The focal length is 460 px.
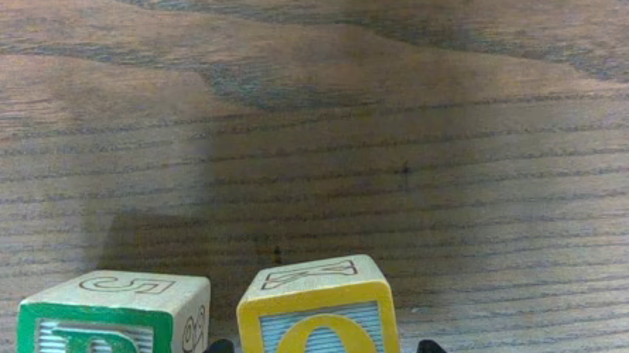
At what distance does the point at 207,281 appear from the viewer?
113mm

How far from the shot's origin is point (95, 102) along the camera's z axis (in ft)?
0.38

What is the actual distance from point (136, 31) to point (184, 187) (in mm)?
40

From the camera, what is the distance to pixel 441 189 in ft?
0.38

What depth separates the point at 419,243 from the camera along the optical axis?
0.12 m

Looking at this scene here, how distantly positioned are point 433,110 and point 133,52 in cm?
7.6

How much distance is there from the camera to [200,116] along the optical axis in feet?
0.38

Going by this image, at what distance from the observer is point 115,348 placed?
0.09 metres

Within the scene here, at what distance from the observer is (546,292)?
11.5cm

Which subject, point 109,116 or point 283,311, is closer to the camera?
point 283,311

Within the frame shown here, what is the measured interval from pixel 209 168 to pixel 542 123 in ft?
0.28

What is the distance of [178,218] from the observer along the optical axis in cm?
11.6

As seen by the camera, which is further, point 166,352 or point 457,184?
point 457,184

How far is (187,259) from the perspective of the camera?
115 millimetres

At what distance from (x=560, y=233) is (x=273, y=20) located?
0.09m

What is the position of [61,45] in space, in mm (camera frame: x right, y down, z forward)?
(-63, -32, 116)

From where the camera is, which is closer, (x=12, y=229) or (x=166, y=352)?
(x=166, y=352)

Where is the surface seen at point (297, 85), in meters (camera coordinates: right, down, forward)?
(-0.004, -0.022, 0.116)

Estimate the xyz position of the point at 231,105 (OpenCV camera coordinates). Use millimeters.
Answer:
(-21, -18, 116)

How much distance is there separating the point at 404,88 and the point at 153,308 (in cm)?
7.7

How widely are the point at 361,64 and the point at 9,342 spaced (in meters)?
0.11
